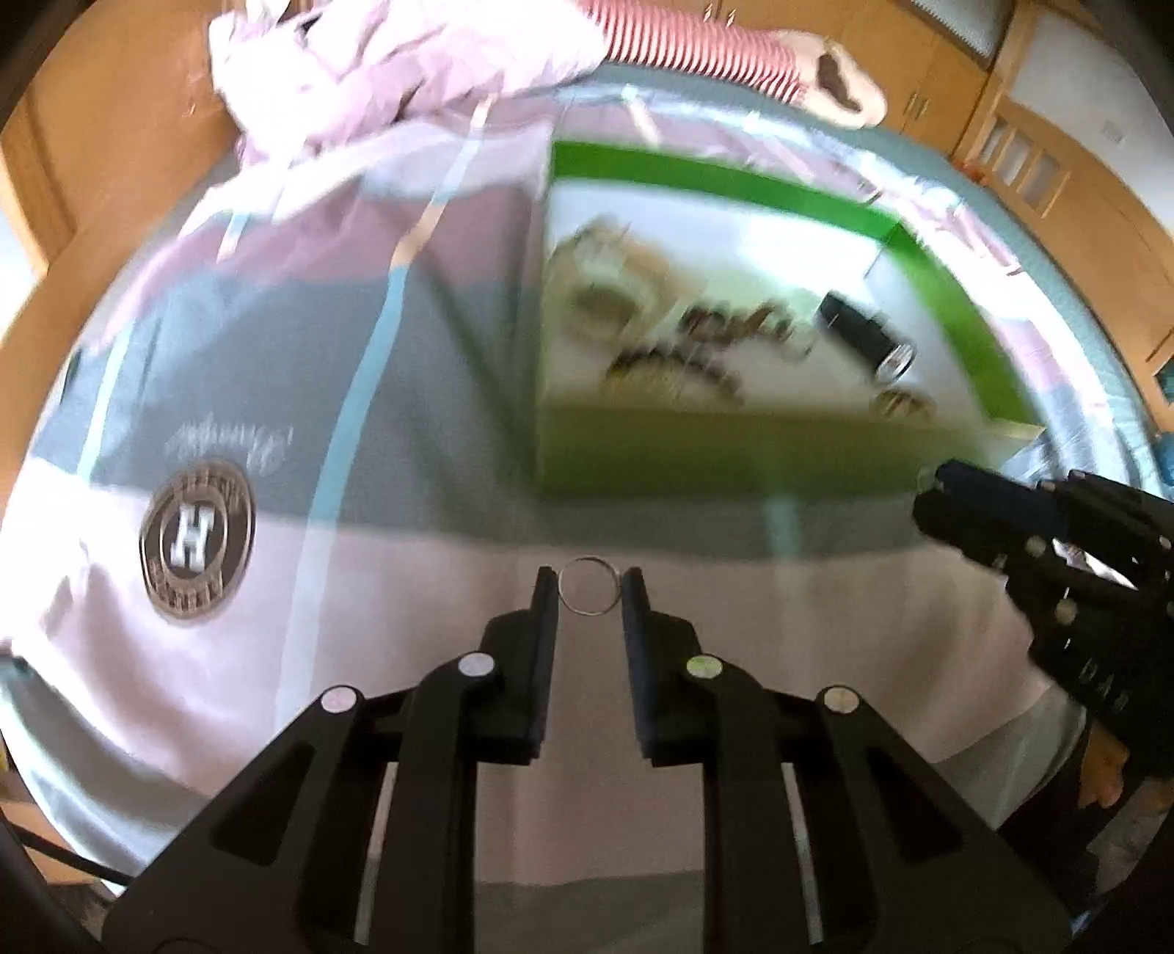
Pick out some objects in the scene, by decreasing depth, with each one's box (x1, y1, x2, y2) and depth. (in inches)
green box: [536, 142, 1042, 496]; 9.2 in
black cylinder: [817, 293, 916, 384]; 9.0 in

